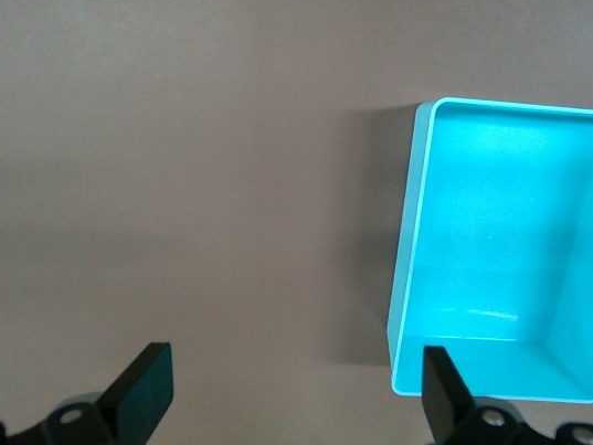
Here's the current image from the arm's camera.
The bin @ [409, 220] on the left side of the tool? No.
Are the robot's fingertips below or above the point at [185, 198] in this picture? Below.
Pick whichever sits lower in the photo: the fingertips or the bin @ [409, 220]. The fingertips.
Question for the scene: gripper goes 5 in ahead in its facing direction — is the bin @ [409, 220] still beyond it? Yes.
